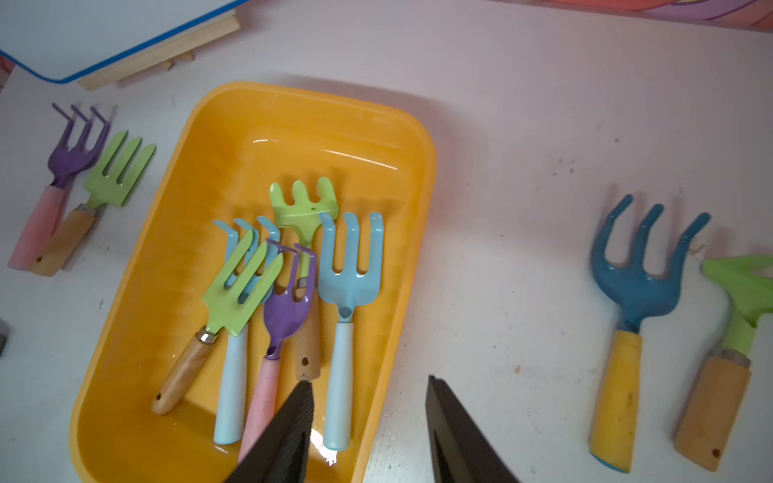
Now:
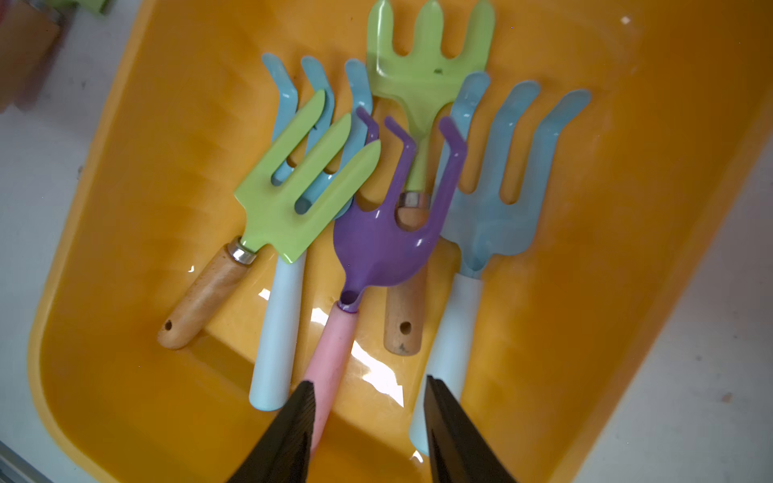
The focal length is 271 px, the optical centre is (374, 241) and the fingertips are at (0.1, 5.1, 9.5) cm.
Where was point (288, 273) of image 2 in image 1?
[235, 343]
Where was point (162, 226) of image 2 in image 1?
[157, 327]
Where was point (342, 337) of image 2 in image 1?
[269, 377]
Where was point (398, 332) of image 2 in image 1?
[301, 365]
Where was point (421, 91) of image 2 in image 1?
[306, 220]
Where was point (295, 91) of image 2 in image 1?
[236, 232]
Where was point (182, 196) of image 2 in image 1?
[169, 306]
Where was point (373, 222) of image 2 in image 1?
[284, 299]
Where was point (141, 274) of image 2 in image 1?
[143, 361]
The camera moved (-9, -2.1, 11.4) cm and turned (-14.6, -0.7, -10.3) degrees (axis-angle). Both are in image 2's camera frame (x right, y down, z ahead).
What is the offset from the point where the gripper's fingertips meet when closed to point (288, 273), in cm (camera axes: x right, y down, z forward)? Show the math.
Match in image 1: (235, 343)
Lens distortion: small
With the camera's turn undone = (235, 343) rotated by (14.6, 0.7, 10.3) degrees = (237, 245)
Shift in x = 237 - 288 = -51 px
Pixels from centre = 237 - 374 = -137 px
Depth = (focal length * move right - pixels from centre * move ahead) / shift = (271 * (-9) - (-137) * 11.4) / (-51) = (-2439 - (-1561.8)) / (-51) = -877.2 / (-51) = 17.2 cm
Right of the camera = (x - centre x) * depth / focal length = (288 - 374) * 17.2 / 271 = -5.5 cm
Down from the camera = (y - centre y) * depth / focal length = (273 - 241) * 17.2 / 271 = 2.0 cm
Offset = (right, down, depth) - fingertips = (-5.5, 2.0, 17.2) - (0.1, 5.1, 9.5) = (-5.6, -3.1, 7.7) cm
Is that point where the fingertips would close? no
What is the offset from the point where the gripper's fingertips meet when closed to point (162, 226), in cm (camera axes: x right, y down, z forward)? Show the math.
Match in image 1: (157, 327)
Lens distortion: small
With the camera's turn undone = (157, 327) rotated by (14.6, 0.7, 10.3) degrees = (163, 217)
Shift in y = 217 - 226 = -9 px, too small to triangulate
Estimated depth: about 17.9 cm
Right of the camera = (x - centre x) * depth / focal length = (162 - 374) * 17.9 / 271 = -14.0 cm
Down from the camera = (y - centre y) * depth / focal length = (226 - 241) * 17.9 / 271 = -1.0 cm
Offset = (right, down, depth) - fingertips = (-14.0, -1.0, 17.9) - (0.1, 5.1, 9.5) = (-14.1, -6.1, 8.4) cm
Is that point where the fingertips would close? no
